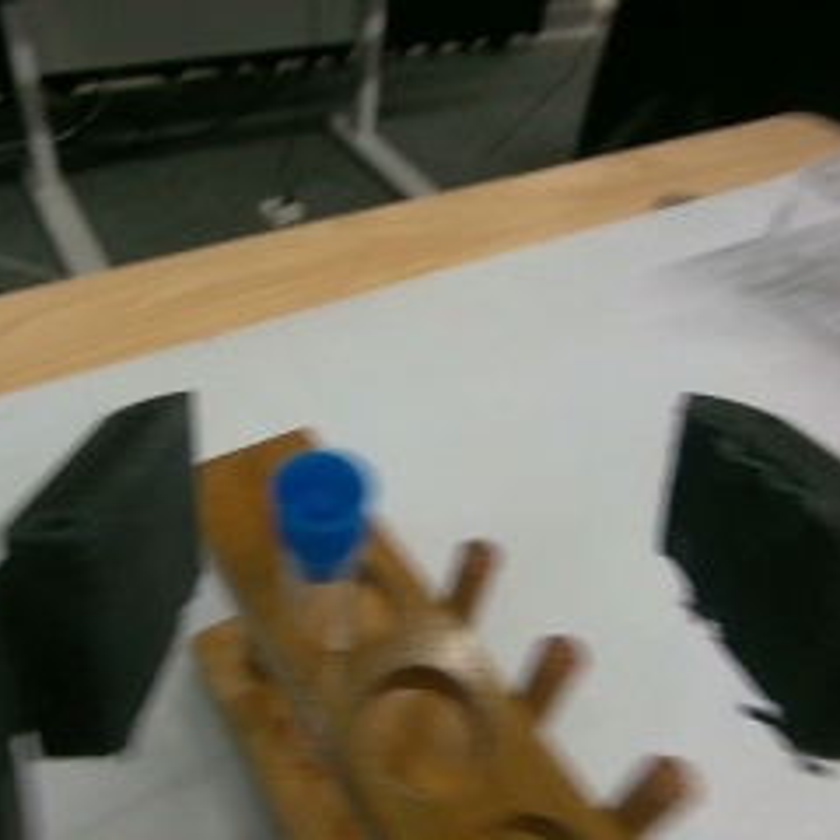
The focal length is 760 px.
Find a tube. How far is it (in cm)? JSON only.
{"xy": [323, 516], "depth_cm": 12.1}
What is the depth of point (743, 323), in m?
0.384
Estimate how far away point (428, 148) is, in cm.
191.7
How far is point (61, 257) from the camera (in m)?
1.428
